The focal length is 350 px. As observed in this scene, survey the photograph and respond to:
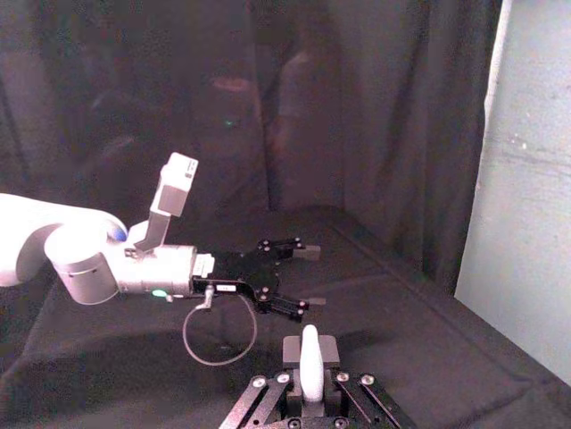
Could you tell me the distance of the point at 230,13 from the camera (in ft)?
2.244

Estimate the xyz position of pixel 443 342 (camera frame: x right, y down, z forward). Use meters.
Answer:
(0.208, 0.167, 0.458)

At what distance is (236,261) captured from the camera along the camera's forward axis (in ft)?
1.361

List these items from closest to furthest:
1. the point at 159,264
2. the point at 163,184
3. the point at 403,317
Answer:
the point at 163,184, the point at 159,264, the point at 403,317

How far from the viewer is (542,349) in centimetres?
73.7

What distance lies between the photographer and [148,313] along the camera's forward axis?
1.692ft

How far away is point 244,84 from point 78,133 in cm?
35.6

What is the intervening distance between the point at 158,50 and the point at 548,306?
0.938m

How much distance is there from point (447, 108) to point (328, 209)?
35.2 centimetres

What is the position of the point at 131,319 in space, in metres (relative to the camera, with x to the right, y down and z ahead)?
(-0.221, 0.150, 0.504)

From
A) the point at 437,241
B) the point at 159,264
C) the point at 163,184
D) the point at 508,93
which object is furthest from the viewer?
the point at 437,241

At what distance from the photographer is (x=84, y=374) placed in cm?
41.4

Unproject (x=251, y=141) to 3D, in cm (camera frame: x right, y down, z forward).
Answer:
(-7.7, -16.7, 80.0)

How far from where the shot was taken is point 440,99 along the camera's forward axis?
0.770 metres

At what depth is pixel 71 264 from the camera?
1.177 feet

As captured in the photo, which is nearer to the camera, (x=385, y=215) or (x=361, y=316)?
(x=361, y=316)

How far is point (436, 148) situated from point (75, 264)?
755 millimetres

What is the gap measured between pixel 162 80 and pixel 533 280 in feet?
2.861

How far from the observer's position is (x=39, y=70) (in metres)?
0.654

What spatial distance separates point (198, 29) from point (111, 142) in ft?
0.954

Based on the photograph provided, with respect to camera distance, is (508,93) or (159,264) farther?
(508,93)

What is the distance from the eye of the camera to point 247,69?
732mm

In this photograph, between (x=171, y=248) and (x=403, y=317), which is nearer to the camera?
(x=171, y=248)
